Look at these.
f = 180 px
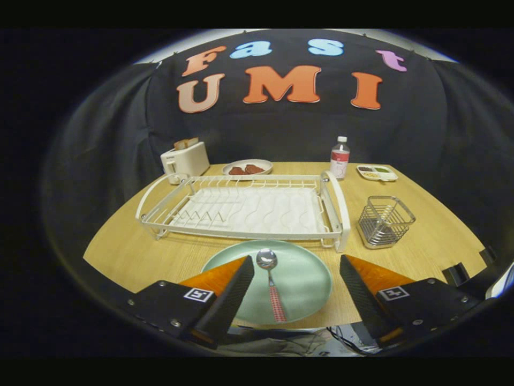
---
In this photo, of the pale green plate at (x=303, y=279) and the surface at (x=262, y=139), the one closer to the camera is the pale green plate at (x=303, y=279).
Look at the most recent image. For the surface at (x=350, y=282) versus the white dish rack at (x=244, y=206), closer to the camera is the surface at (x=350, y=282).
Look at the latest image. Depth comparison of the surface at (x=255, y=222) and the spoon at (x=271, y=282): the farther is the surface at (x=255, y=222).
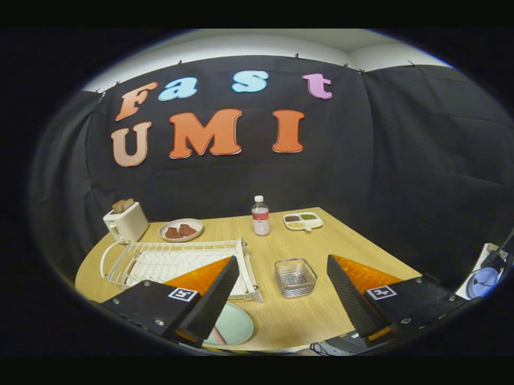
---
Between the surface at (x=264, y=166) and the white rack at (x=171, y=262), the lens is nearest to the white rack at (x=171, y=262).
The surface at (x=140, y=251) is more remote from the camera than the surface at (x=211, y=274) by 41.3 centimeters.
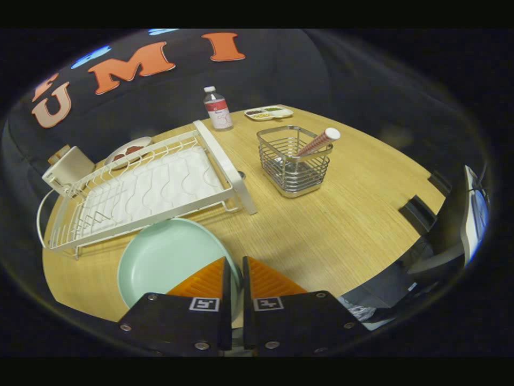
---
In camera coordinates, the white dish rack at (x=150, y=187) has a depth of 33.0 centimeters.
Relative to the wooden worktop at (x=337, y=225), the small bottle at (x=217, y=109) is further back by 22.0 centimeters.
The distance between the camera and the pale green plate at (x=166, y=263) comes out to 18.1 centimeters.
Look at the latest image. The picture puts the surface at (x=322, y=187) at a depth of 28.1 centimeters.
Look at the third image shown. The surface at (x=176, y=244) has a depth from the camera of 19.3 centimeters.
